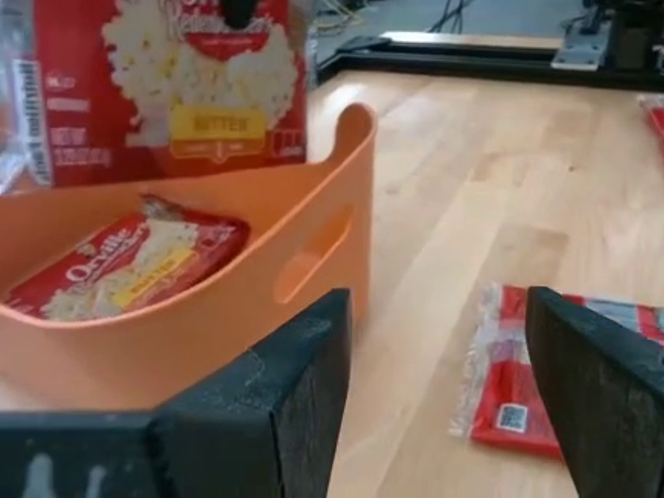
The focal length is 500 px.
Distance of the basket at x=134, y=331 from the gripper fingertips in cm?
~10.1cm.
